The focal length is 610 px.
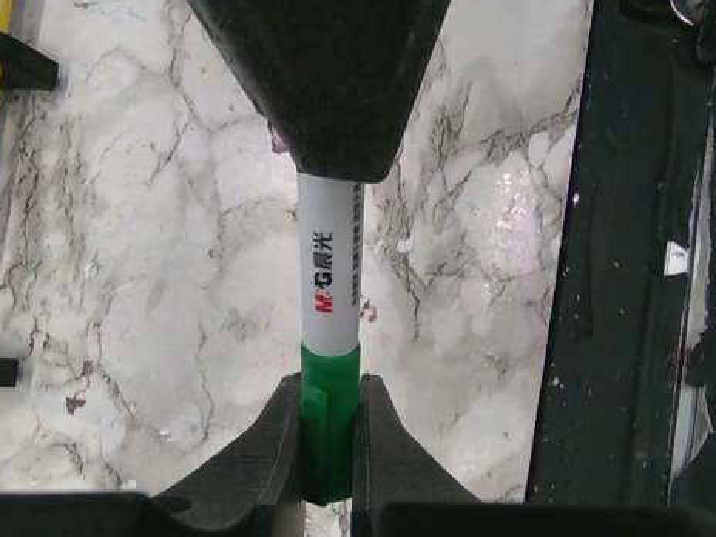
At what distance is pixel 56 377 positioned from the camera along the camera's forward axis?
273 millimetres

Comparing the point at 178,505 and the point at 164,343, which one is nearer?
the point at 178,505

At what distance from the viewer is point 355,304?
0.103 m

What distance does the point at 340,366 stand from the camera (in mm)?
107

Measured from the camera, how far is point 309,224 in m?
0.093

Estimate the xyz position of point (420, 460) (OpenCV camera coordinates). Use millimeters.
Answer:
(9, 29, 90)

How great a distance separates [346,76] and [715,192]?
0.276 m

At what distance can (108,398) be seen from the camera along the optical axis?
27.1 centimetres

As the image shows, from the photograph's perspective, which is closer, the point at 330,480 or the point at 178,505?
the point at 178,505

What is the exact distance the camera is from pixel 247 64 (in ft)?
0.230

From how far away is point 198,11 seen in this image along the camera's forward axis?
0.223 ft

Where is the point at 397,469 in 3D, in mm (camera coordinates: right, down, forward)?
(6, 29, 86)

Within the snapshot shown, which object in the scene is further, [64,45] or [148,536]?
[64,45]

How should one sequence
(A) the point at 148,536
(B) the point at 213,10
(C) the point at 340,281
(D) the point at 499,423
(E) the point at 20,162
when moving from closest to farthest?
(A) the point at 148,536
(B) the point at 213,10
(C) the point at 340,281
(D) the point at 499,423
(E) the point at 20,162

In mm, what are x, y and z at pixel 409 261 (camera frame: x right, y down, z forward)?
(24, -3, 284)

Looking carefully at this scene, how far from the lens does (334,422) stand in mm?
111

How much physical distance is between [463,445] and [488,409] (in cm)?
2.0

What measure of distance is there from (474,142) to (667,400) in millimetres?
151

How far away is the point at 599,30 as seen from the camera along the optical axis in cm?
30.7

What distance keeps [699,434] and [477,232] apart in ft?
0.449

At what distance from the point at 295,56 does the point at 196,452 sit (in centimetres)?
23.4

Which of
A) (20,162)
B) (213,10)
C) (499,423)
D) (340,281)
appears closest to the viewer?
(213,10)

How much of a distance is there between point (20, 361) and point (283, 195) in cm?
14.3
